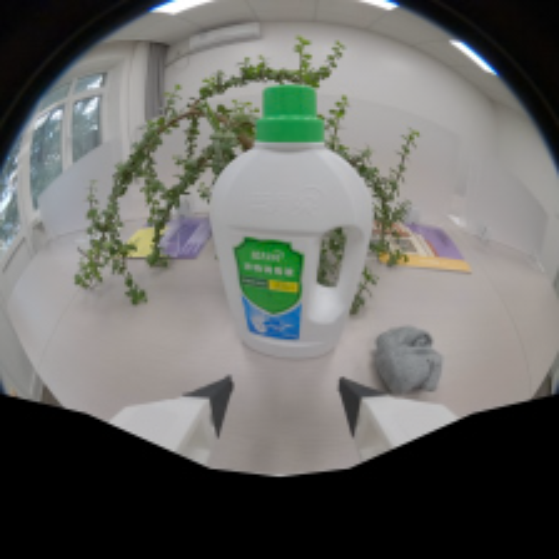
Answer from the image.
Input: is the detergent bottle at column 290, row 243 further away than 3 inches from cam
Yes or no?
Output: Yes.
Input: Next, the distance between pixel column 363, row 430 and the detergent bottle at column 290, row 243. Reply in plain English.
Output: About 4.8 inches.
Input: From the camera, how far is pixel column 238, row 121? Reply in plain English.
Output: I'd estimate 9.8 inches.
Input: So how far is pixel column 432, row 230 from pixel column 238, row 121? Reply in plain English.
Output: ~21.8 inches
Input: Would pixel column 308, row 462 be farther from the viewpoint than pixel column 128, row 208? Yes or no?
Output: No.
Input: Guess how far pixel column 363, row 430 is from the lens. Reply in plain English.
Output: That's 3.3 inches.
